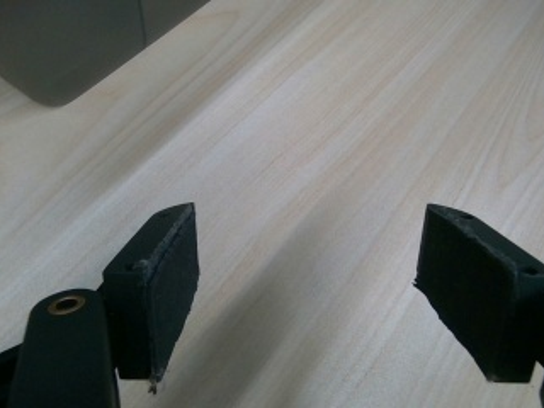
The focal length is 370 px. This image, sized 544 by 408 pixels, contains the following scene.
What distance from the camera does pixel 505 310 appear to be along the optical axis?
6.8 centimetres

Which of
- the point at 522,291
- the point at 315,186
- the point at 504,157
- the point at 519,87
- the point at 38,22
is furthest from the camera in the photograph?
the point at 519,87

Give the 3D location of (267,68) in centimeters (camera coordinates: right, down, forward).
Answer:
(-0.2, -7.0, 19.2)

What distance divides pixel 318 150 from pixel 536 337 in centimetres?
12.5

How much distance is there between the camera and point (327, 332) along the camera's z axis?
0.489ft

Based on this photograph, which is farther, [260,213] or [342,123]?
[342,123]

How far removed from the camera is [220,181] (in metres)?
0.17

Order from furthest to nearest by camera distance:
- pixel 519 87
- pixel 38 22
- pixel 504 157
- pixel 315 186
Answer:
pixel 519 87 → pixel 504 157 → pixel 315 186 → pixel 38 22

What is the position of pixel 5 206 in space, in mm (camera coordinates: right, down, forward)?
(-105, 1, 147)

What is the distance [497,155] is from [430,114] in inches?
1.63

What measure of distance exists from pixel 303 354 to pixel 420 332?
0.170ft

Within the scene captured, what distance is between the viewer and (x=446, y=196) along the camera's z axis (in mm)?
181

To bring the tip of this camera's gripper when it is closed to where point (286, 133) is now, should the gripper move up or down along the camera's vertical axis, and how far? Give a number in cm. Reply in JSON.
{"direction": "up", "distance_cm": 4.2}

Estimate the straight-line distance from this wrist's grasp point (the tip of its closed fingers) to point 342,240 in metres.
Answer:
0.06

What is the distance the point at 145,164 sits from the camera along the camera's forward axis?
0.533 feet

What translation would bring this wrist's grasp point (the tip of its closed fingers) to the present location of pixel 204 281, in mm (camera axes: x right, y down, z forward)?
(-38, 24, 36)

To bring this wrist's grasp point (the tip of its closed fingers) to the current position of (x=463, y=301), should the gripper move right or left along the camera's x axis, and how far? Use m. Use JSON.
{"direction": "right", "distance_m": 0.031}

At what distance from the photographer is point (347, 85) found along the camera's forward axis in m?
0.20

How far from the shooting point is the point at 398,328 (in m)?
0.15

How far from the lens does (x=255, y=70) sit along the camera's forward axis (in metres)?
0.19

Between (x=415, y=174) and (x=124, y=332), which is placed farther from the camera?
(x=415, y=174)

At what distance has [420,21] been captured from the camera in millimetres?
223

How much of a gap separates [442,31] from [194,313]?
0.21m

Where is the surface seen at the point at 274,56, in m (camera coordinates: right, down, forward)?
(0.001, -0.078, 0.195)

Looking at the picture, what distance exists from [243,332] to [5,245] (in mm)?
97

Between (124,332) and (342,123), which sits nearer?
(124,332)
